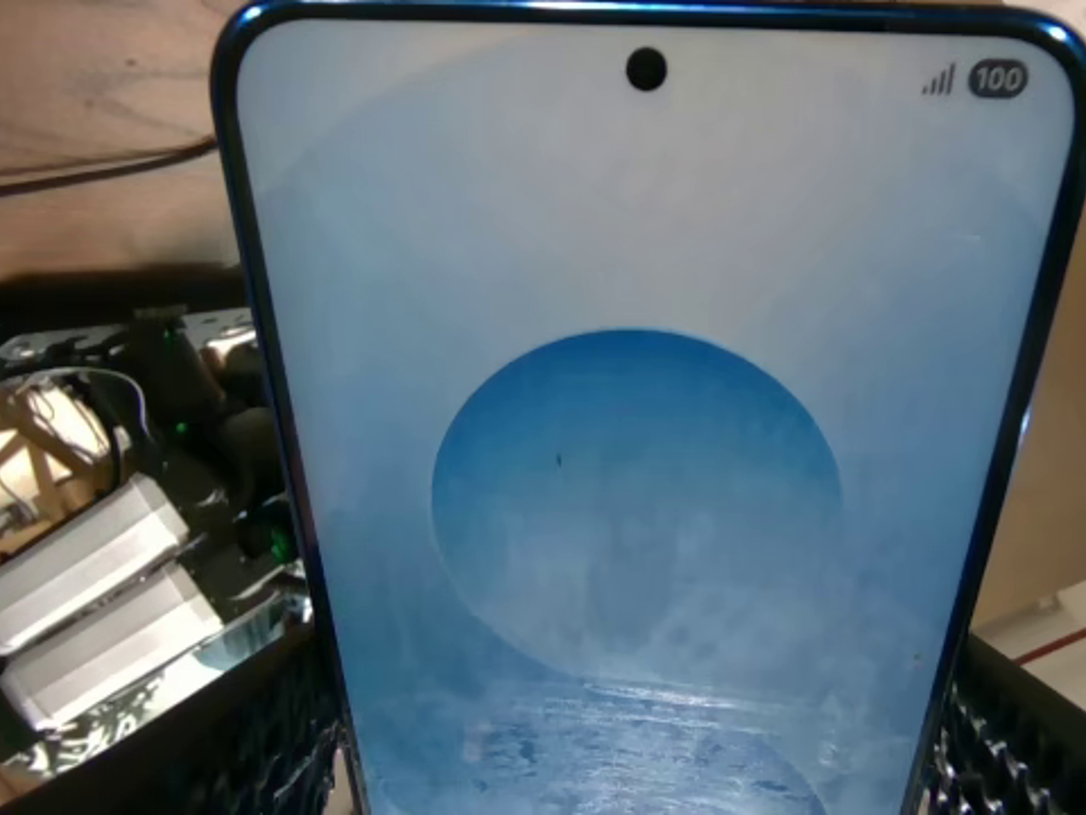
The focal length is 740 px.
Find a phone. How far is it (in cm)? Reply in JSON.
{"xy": [648, 431], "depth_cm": 7.3}
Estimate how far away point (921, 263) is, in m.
0.066
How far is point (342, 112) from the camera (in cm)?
6.3
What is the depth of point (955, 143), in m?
0.062
